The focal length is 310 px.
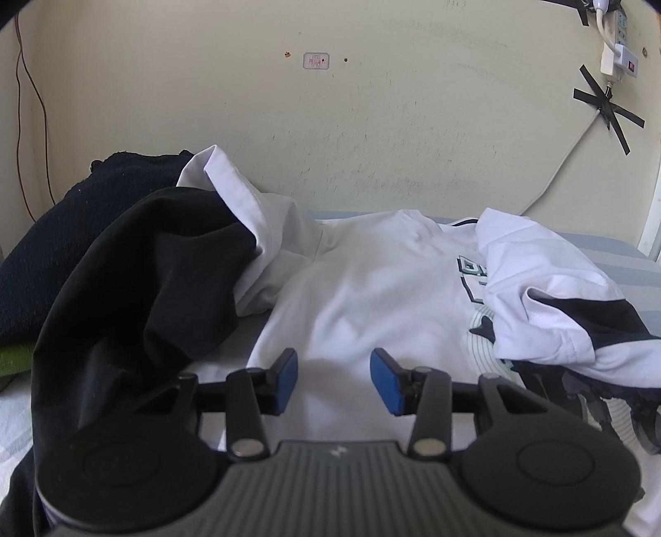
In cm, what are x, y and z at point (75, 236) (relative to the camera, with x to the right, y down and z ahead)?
(-18.3, -3.2, 15.4)

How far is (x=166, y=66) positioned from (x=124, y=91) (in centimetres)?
9.0

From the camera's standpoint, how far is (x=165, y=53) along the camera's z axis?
0.308 m

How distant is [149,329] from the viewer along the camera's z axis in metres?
0.151

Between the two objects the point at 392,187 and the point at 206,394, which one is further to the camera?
the point at 392,187

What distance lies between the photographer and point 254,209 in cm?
19.5

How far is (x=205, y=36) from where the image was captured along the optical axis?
0.991ft

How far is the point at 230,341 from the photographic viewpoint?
0.185 m

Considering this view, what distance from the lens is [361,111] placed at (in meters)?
0.364

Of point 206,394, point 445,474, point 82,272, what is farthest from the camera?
point 82,272

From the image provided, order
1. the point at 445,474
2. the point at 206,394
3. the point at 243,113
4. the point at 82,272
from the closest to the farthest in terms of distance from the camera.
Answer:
the point at 445,474
the point at 206,394
the point at 82,272
the point at 243,113

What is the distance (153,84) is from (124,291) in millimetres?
386

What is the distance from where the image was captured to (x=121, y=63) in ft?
0.998

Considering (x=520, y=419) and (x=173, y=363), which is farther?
(x=173, y=363)

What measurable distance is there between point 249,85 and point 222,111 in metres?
0.054

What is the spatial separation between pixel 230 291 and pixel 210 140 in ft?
1.068

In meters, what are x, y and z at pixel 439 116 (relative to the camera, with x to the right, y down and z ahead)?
(0.138, -0.226, 0.360)

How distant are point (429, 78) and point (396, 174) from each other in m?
0.149

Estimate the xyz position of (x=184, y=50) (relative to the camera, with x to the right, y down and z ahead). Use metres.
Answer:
(-0.224, -0.338, 0.310)

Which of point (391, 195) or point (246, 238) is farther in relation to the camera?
point (391, 195)

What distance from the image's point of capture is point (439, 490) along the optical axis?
0.046m

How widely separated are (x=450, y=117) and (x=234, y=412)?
0.429 meters

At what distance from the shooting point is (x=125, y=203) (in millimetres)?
181
